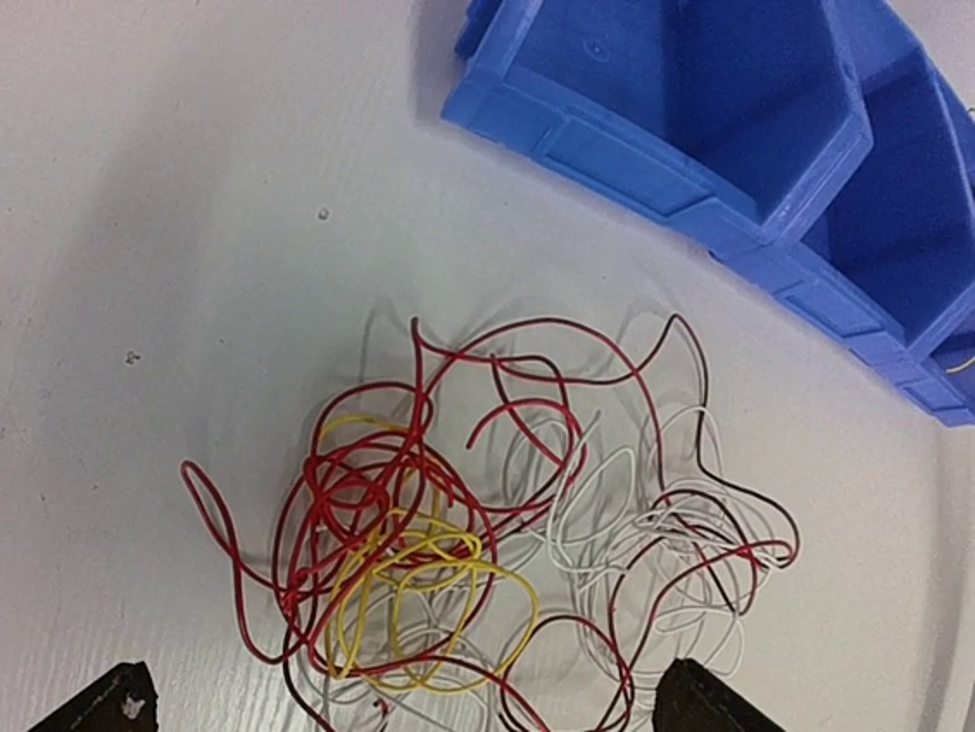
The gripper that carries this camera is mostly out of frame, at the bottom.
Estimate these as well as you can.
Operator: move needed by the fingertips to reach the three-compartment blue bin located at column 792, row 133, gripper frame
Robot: 0.168 meters to the right, 0.109 meters up and 0.170 meters forward
